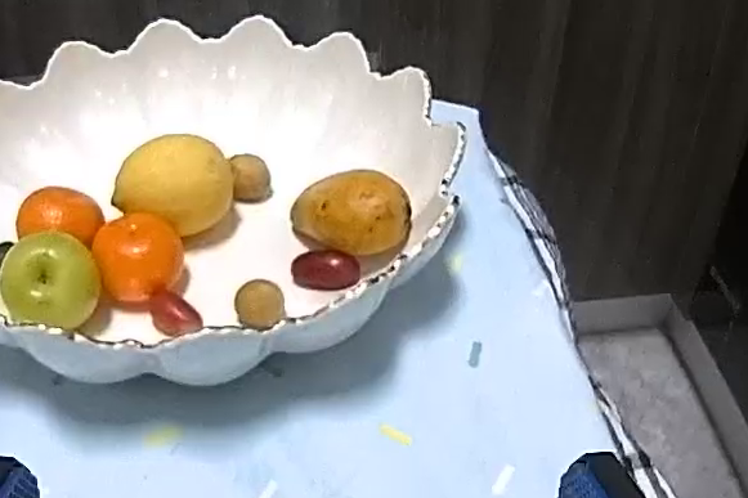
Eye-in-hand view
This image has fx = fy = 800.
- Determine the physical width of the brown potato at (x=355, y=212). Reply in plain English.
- A gripper closing on the brown potato at (x=355, y=212) needs an opening of about 1.6 inches.
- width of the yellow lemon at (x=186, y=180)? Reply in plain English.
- The breadth of the yellow lemon at (x=186, y=180) is about 2.3 inches.
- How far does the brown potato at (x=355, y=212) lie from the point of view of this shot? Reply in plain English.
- The scene depth at the brown potato at (x=355, y=212) is 14.6 inches.
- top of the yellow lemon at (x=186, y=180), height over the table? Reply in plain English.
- Measured up from the table, the highest point of the yellow lemon at (x=186, y=180) is at 2.2 inches.
